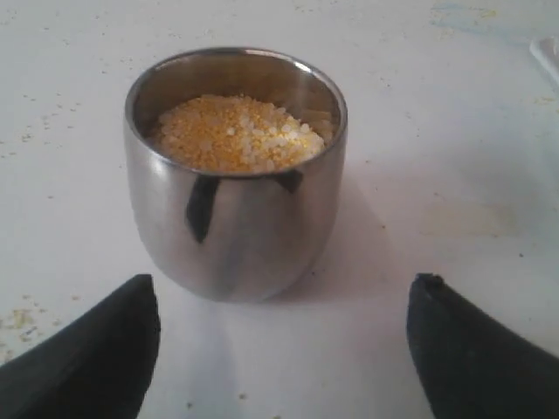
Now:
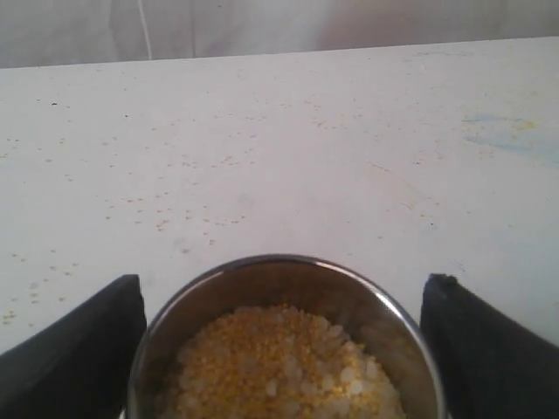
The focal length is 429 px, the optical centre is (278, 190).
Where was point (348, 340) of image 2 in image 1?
[290, 116]
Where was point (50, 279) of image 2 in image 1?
[57, 115]
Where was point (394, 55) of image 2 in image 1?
out of view
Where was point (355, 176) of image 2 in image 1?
[324, 50]
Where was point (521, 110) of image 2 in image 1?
[488, 0]
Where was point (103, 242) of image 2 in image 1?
[100, 91]
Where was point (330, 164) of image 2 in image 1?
[303, 40]
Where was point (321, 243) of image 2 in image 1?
hidden
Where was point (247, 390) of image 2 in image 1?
[212, 132]
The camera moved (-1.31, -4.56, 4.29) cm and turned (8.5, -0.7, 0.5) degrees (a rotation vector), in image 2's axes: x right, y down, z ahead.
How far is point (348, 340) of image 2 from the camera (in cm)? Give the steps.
In image 1: (290, 116)
Lens distortion: small
Without the rotation = (290, 116) rotated by (-8.5, 0.7, -0.5) degrees = (295, 180)
Parallax in y = 180 - 340 = -160 px
Pixels from centre = 180 - 190 = -10 px
Depth = (focal length * move down - pixels from centre * move ahead) / parallax = (429 * (-4.56) - (-10) * 4.29) / (-160) = (-1956.24 - (-42.9)) / (-160) = -1913.34 / (-160) = 12.0 cm
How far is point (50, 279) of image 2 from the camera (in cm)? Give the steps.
In image 1: (57, 115)
Lens distortion: small
Without the rotation = (57, 115) rotated by (-8.5, 0.7, -0.5) degrees = (66, 182)
Parallax in y = 182 - 279 = -97 px
Pixels from centre = 182 - 190 = -8 px
Depth = (focal length * move down - pixels from centre * move ahead) / parallax = (429 * (-4.56) - (-8) * 4.29) / (-97) = (-1956.24 - (-34.32)) / (-97) = -1921.92 / (-97) = 19.8 cm
